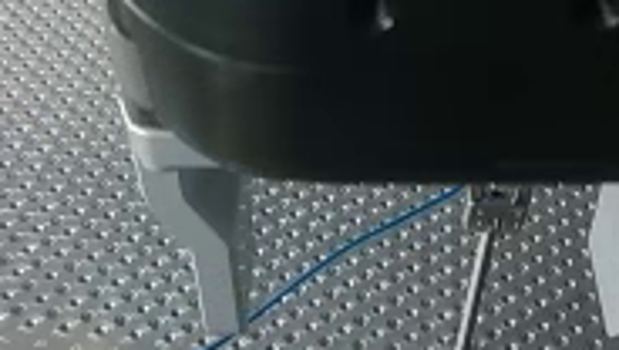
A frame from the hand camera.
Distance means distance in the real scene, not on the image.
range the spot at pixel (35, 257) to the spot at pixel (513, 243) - 30 centimetres
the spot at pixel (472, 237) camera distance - 67 centimetres
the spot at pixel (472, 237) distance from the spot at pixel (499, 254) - 2 centimetres
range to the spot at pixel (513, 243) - 67 centimetres
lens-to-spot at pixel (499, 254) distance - 66 centimetres
